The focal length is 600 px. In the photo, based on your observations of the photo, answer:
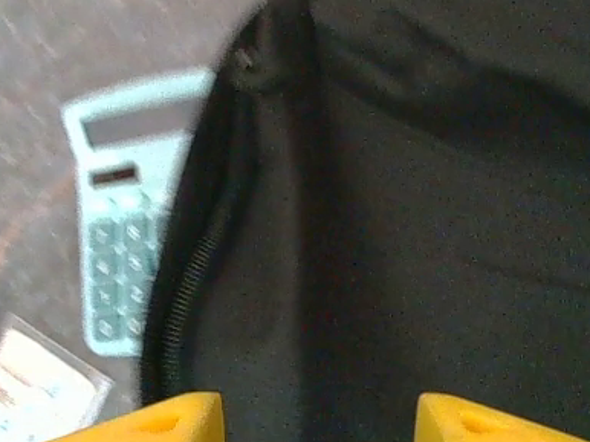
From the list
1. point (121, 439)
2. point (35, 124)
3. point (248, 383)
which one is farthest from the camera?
point (35, 124)

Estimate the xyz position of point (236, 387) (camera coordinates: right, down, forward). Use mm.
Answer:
(-17, 48, 176)

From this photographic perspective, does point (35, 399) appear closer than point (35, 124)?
Yes

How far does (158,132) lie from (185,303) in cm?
17.1

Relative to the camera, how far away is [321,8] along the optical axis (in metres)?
0.212

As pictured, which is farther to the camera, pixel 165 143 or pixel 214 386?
pixel 165 143

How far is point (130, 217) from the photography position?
0.341 metres

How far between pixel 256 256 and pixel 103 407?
0.676ft

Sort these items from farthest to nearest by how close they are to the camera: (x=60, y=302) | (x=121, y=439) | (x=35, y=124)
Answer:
(x=35, y=124), (x=60, y=302), (x=121, y=439)

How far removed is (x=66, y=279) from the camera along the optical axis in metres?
0.375

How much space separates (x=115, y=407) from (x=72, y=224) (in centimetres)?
11.7

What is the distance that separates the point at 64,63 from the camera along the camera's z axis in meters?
0.416

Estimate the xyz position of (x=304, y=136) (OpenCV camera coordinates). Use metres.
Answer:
(0.003, -0.028, 0.200)

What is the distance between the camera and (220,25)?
375mm

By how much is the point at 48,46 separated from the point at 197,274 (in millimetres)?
311

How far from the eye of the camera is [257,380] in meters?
0.175

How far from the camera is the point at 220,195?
0.650 feet

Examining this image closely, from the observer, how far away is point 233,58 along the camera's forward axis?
21.2 cm

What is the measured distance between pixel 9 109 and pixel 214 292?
1.024 ft

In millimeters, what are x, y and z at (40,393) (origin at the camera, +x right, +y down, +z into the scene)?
(-149, 101, 359)

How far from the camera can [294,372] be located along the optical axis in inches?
6.82

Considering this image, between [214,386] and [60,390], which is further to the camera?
[60,390]

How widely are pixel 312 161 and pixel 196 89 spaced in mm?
140
